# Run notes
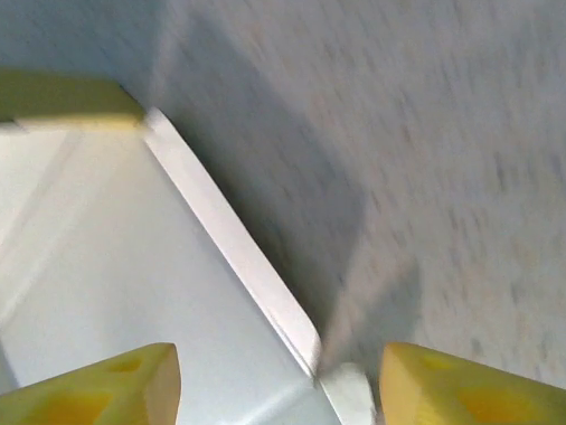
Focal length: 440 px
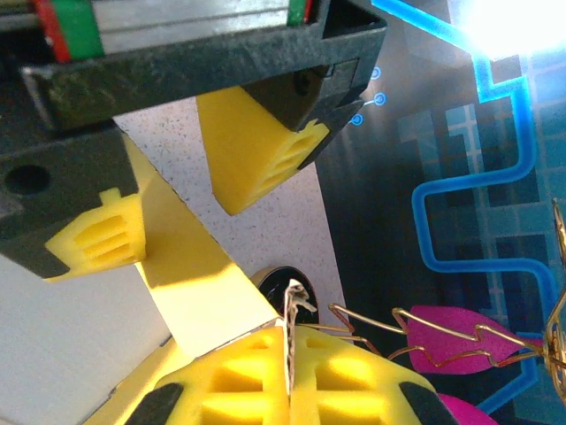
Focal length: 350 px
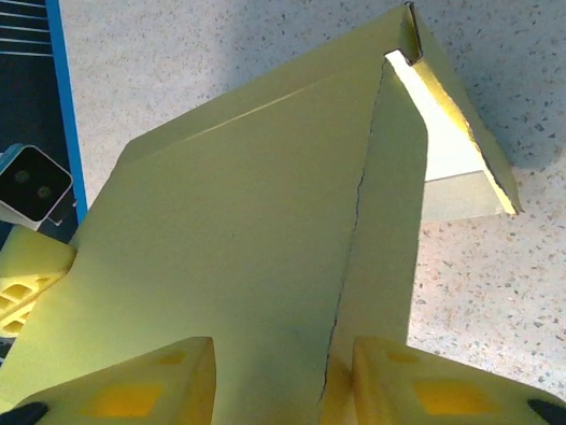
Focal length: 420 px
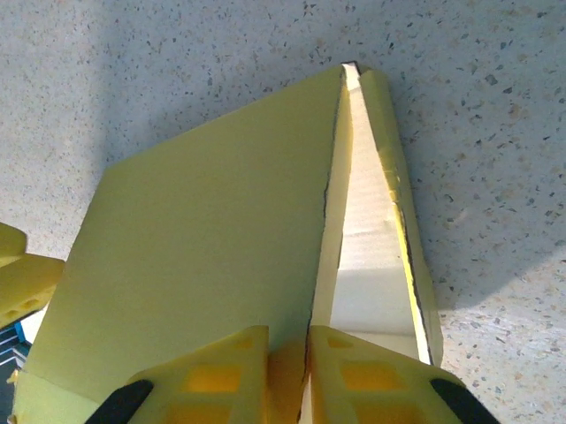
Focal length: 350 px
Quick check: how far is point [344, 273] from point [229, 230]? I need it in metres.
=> It's about 0.093 meters.
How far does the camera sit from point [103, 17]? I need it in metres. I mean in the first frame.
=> I'd say 0.205 meters.
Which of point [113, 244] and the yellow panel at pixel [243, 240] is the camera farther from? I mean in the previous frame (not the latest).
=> Point [113, 244], it's more distant.
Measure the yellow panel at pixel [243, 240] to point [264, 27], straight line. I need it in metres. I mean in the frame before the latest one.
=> That's roughly 0.262 meters.
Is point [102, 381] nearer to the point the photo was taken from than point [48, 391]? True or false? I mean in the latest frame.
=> True
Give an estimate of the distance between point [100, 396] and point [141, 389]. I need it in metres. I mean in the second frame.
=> My estimate is 0.036 meters.
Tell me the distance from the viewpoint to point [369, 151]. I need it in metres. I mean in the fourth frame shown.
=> Point [369, 151] sits about 0.172 meters away.
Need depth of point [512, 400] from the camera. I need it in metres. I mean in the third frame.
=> About 0.064 meters from the camera.
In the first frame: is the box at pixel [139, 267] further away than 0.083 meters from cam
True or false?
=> True
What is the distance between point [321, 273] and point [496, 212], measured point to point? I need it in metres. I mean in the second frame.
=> I'd say 0.258 meters.
